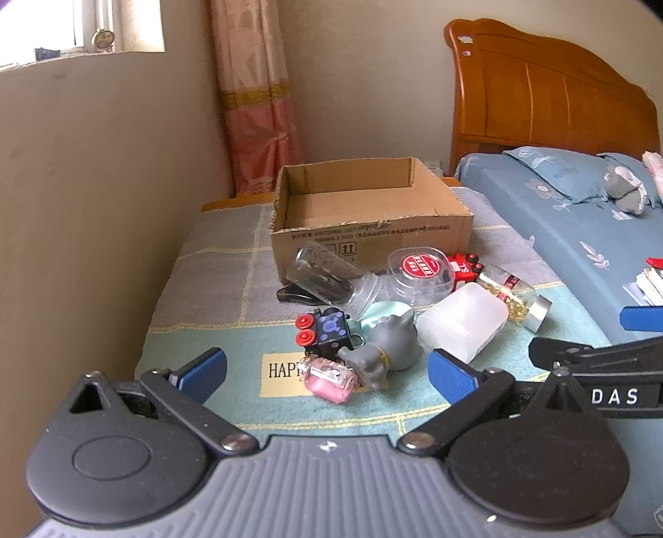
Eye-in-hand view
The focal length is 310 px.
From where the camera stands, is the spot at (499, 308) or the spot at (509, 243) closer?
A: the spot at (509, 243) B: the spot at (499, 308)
B: the spot at (499, 308)

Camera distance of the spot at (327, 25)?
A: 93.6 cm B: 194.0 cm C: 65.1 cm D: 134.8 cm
A: 93.6 cm

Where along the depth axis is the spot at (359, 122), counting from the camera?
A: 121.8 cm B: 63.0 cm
A: 121.8 cm

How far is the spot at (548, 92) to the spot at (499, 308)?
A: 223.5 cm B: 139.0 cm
B: 139.0 cm

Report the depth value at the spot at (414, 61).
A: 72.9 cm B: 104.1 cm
B: 104.1 cm

